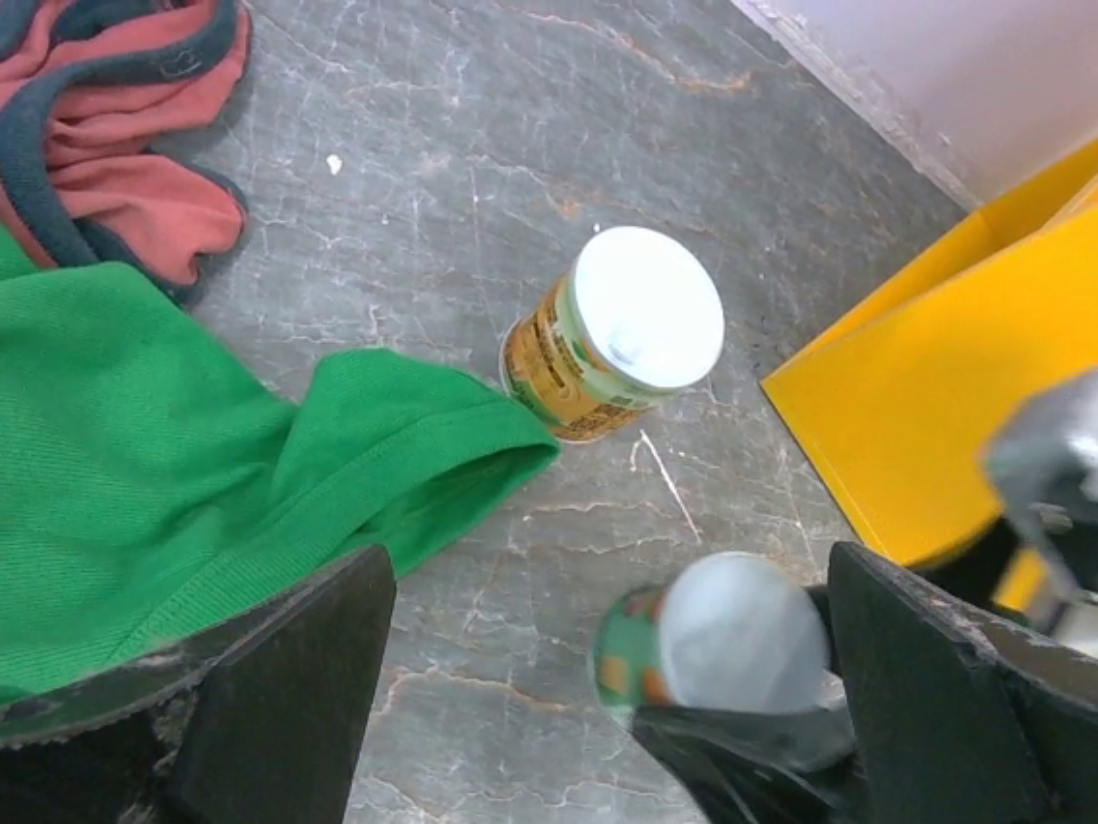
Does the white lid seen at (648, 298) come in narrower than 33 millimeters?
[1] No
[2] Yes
[1]
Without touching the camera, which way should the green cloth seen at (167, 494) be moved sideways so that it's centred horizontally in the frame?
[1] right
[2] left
[1]
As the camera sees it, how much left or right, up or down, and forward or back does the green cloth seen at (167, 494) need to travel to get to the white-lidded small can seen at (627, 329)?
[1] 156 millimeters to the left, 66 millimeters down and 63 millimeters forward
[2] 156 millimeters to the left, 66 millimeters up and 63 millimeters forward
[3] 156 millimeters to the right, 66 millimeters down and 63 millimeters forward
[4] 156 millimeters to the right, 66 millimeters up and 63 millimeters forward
[4]
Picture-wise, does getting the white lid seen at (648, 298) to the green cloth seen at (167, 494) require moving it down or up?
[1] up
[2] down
[2]
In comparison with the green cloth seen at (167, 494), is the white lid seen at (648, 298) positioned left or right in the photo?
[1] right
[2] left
[1]
